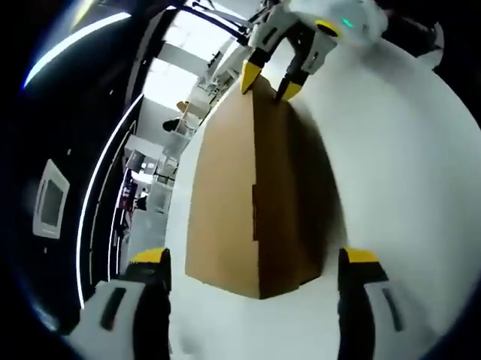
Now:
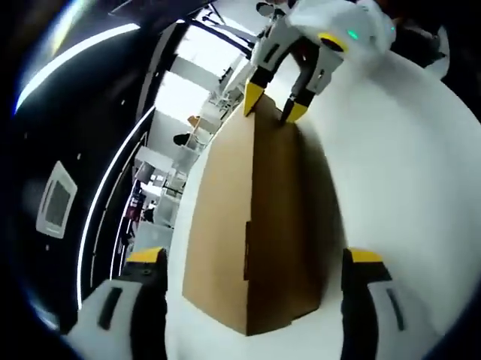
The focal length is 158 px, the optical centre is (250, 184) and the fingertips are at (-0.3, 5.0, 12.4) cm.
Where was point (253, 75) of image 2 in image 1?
[251, 55]
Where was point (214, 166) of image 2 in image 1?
[212, 143]
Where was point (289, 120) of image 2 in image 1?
[285, 98]
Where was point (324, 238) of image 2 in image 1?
[322, 213]
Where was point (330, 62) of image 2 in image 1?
[324, 46]
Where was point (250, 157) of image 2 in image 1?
[251, 132]
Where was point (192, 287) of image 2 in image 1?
[196, 265]
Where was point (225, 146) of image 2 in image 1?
[223, 123]
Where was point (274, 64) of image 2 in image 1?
[271, 46]
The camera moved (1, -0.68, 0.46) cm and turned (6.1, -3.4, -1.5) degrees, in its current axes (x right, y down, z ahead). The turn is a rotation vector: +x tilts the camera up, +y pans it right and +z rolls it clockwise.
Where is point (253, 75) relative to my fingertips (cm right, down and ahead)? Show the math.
In image 1: (251, 55)
Lens distortion: noticeable, but triangulation still works here
Without the rotation = (251, 55) rotated by (-6.1, 3.4, 1.5) degrees = (263, 81)
Parallax in x = 263 - 253 = 10 px
Pixels from centre = 263 - 250 = 13 px
Depth = (focal length × move right - pixels from centre × move ahead) / parallax = (158 × 1 - 13 × 0.46) / 10 = (158 - 5.98) / 10 = 152.02 / 10 = 15.2 cm
Right of the camera ≈ 0.4 cm
Down from the camera ≈ -12.7 cm
Offset = (right, down, depth) - fingertips = (0.4, -12.7, 15.2) - (-0.3, 5.0, 12.4) = (0.7, -17.7, 2.8) cm
Would closing now pinch that exact spot? no
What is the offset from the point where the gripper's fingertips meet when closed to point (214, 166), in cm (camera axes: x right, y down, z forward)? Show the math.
In image 1: (212, 143)
Lens distortion: small
Without the rotation = (212, 143) rotated by (-6.1, 3.4, 1.5) degrees = (223, 160)
Parallax in x = 223 - 214 = 9 px, too small to triangulate
Depth by eye ≈ 24.3 cm
Right of the camera = (x - centre x) × depth / focal length = (214 - 250) × 24.3 / 158 = -5.5 cm
Down from the camera = (y - centre y) × depth / focal length = (166 - 184) × 24.3 / 158 = -2.8 cm
Offset = (right, down, depth) - fingertips = (-5.5, -2.8, 24.3) - (-0.3, 5.0, 12.4) = (-5.2, -7.8, 11.9) cm
Would closing now pinch that exact spot? no
